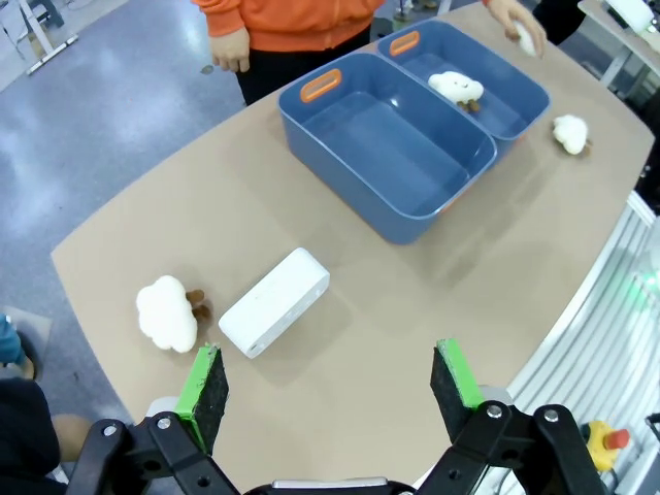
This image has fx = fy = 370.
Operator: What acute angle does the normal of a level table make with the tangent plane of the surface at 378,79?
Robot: 3 degrees.
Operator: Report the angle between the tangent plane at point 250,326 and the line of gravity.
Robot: 83 degrees.
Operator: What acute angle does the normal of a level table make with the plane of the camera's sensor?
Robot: 66 degrees.
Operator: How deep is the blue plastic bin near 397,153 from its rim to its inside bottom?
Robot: 83 millimetres.
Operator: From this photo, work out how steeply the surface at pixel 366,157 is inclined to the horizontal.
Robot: 1 degree.
